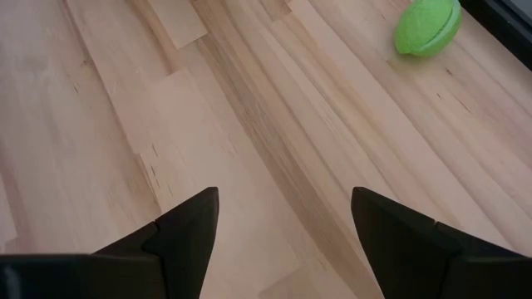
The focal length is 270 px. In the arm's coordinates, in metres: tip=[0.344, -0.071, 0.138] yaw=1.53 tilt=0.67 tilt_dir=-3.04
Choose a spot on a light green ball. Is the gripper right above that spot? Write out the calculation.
Light green ball: pixel (429, 21)
Going straight down, the gripper lands at: (293, 219)
Gap right in the picture ≈ 0.132 m
Gap up in the picture ≈ 0.179 m
Picture right, in the arm's axes = (cos(yaw), sin(yaw)) = (cos(1.53), sin(1.53)) = (0.041, 0.999)
Picture up, in the arm's axes = (-sin(yaw), cos(yaw)) = (-0.999, 0.041)
Move = gap right * picture right + gap up * picture up = 0.132 * (0.041, 0.999) + 0.179 * (-0.999, 0.041) = (-0.173, 0.139) m
New position = tip + move = (0.344, -0.071) + (-0.173, 0.139) = (0.171, 0.068) m
Length of the move = sqrt((-0.173)^2 + 0.139^2) = 0.222 m
Lined up (within 0.02 m)? 0.222 >= 0.02, so no
